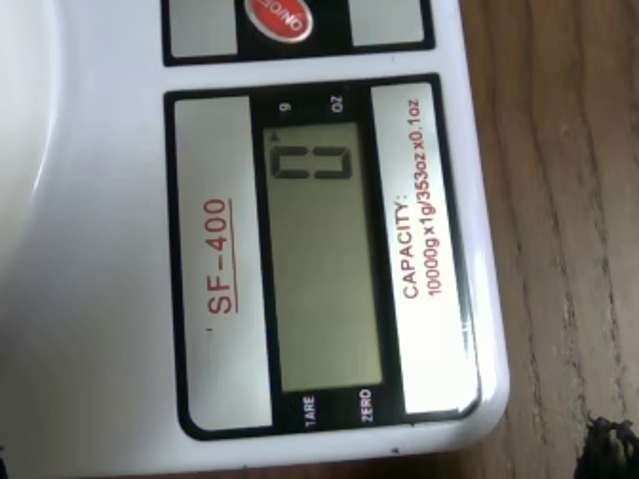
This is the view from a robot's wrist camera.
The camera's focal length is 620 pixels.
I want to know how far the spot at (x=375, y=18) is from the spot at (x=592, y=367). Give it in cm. About 8.6cm
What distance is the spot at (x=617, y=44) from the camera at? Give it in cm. About 14.3cm
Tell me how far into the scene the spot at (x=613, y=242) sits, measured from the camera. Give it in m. About 0.135m
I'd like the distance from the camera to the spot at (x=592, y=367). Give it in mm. About 130mm
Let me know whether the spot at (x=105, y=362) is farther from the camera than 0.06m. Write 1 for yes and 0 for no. 1
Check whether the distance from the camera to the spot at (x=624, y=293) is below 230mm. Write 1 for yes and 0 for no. 1
